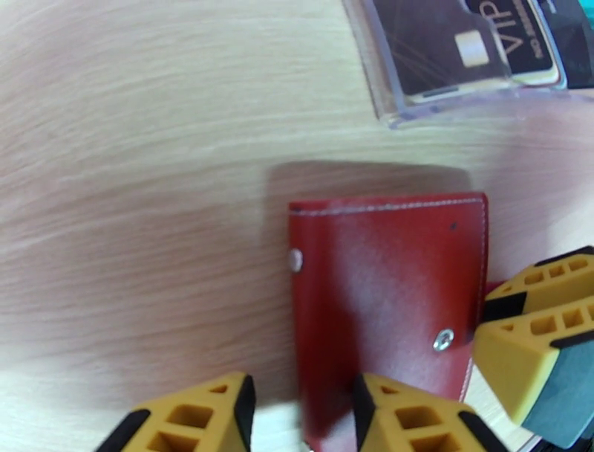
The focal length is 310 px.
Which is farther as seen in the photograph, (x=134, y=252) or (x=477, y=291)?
(x=477, y=291)

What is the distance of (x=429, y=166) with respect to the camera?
10.7 cm

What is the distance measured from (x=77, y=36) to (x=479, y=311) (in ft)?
0.590

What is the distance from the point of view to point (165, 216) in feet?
0.273

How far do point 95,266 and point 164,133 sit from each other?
4.5 cm

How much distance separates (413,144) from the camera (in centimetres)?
10.4

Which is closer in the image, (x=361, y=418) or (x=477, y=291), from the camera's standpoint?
(x=361, y=418)

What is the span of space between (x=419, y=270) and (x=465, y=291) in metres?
0.027

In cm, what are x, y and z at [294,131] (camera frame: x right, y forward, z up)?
(-0.1, 9.1, 3.0)

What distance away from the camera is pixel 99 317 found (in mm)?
79

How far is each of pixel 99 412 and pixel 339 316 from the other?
3.77 inches

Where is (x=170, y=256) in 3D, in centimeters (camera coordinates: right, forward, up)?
(-3.7, 8.5, -0.7)

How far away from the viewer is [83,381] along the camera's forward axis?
0.078 m

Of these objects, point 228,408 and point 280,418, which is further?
point 280,418

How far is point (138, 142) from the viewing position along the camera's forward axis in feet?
0.256

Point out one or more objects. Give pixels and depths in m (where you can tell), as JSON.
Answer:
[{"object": "clear stand", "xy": [445, 111]}, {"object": "dark brown card", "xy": [468, 44], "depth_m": 0.069}]

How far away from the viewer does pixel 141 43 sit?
0.241 feet

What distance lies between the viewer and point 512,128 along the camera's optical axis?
0.122 m
